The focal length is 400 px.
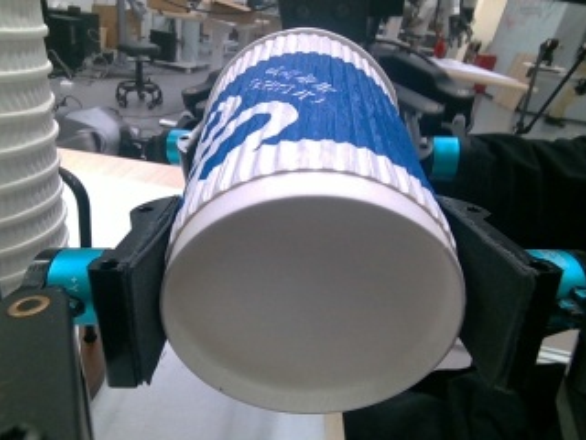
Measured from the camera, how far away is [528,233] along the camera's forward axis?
0.337 meters

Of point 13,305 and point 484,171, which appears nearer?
point 13,305

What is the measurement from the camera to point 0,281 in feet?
0.551

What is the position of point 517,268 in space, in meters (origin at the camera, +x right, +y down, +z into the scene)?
(0.040, 0.009, 0.073)

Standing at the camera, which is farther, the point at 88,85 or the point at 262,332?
the point at 88,85

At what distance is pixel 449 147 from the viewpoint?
5.61 inches

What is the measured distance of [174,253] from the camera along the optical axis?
0.073 meters

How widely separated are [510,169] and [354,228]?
300mm

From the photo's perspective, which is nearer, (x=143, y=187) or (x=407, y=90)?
(x=407, y=90)

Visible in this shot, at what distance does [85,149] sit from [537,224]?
1882mm

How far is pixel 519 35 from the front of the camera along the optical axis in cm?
373.3

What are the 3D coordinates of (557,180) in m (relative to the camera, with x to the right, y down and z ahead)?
(0.210, -0.031, 0.327)

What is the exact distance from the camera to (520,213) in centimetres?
32.9

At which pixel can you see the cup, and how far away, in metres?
[310, 211], 0.067 metres

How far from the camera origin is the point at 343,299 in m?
0.075

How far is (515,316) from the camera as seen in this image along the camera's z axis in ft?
0.242

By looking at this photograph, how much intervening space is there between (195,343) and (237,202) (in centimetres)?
3.3

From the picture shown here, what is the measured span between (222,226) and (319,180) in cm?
1.9
